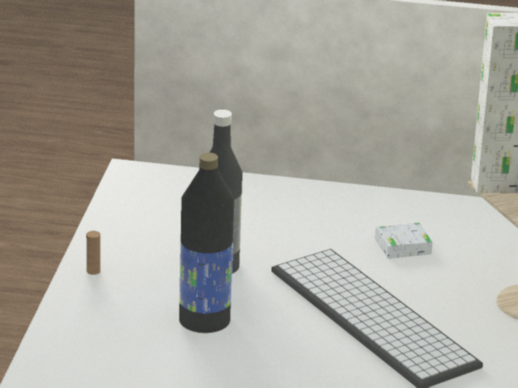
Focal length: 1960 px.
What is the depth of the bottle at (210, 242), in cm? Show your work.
True span: about 8.5 cm
Edge pixels: (180, 242), (232, 243)
Apparent span = sqrt((232 - 180)^2 + (243 - 242)^2) = 52 px
Distance from the camera = focal length * true span / apparent span = 1960 * 8.5 / 52 = 320.4 cm
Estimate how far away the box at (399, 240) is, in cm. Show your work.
True span: about 9.5 cm
Edge pixels: (377, 243), (429, 237)
Apparent span = sqrt((429 - 377)^2 + (243 - 237)^2) = 52 px
Distance from the camera = focal length * true span / apparent span = 1960 * 9.5 / 52 = 358.1 cm
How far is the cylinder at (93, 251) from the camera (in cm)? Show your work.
True span: about 8.0 cm
Edge pixels: (93, 230), (93, 274)
Apparent span = 274 - 230 = 44 px
Distance from the camera = focal length * true span / apparent span = 1960 * 8.0 / 44 = 356.4 cm
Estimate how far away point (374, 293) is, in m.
3.393
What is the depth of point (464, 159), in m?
4.006
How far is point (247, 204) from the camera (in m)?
3.693
